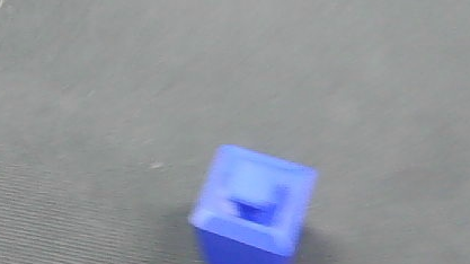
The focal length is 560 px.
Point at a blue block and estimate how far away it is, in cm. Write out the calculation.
Position in the image: (247, 216)
Edges: (199, 200), (300, 230)
Size in pixels = √((300 - 199)² + (230 - 200)²) = 105 px
Actual size ≈ 5.0 cm
Depth = focal length × actual size / size in pixels = 560 × 5.0 / 105 = 26.7 cm
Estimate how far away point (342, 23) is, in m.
0.388
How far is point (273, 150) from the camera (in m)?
0.353
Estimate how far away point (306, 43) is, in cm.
38.3
